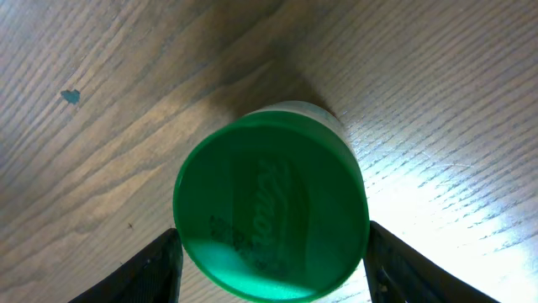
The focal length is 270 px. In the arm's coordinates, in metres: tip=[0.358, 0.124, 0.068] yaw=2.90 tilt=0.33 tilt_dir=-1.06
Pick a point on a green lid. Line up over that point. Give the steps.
Green lid: pixel (271, 209)
Going straight down, the gripper lands at: (265, 250)
Gap right in the picture ≈ 0.004 m
Gap up in the picture ≈ 0.018 m
Picture right, in the arm's axes = (cos(yaw), sin(yaw)) = (cos(2.90), sin(2.90)) = (-0.971, 0.239)
Picture up, in the arm's axes = (-sin(yaw), cos(yaw)) = (-0.239, -0.971)
Move = gap right × picture right + gap up × picture up = 0.004 × (-0.971, 0.239) + 0.018 × (-0.239, -0.971) = (-0.008, -0.017) m
Goal = tip + move = (0.358, 0.124) + (-0.008, -0.017) = (0.350, 0.107) m
Distance to move = √((-0.008)² + (-0.017)²) = 0.019 m
Lined up already (within 0.02 m)? 0.019 < 0.02, so yes
